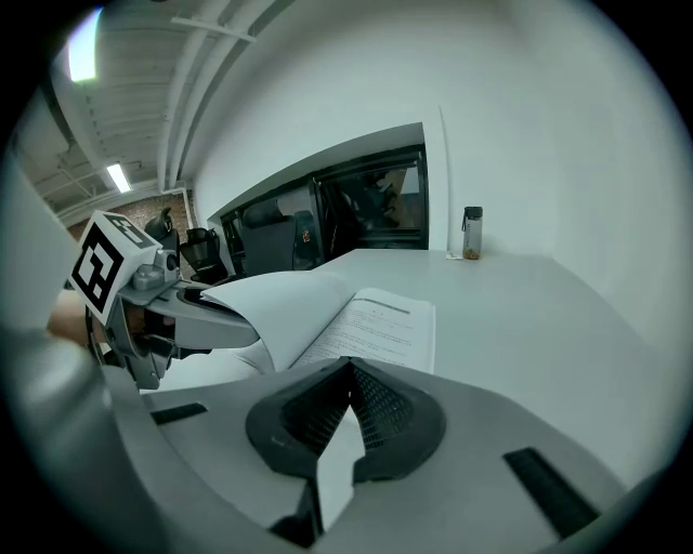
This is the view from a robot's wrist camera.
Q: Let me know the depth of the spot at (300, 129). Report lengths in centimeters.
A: 82.2 cm from the camera.
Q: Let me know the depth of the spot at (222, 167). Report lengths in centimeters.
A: 148.1 cm from the camera.
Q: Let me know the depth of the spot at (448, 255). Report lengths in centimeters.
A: 61.1 cm from the camera.
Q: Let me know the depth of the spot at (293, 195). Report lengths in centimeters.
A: 149.9 cm from the camera.
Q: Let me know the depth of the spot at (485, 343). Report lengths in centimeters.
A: 19.4 cm from the camera.
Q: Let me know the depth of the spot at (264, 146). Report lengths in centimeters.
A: 102.2 cm from the camera.
